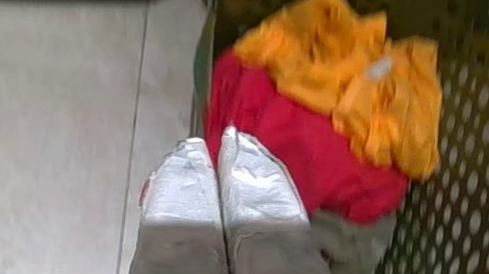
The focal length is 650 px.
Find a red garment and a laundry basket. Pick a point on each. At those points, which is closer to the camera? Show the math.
Red garment: at (320, 159), depth ≈ 67.2 cm
Laundry basket: at (479, 219), depth ≈ 59.6 cm
Depths: 59.6 < 67.2
Closer to the camera: laundry basket
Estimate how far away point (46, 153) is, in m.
0.814
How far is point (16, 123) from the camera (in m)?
0.827
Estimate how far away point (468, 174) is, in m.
0.622
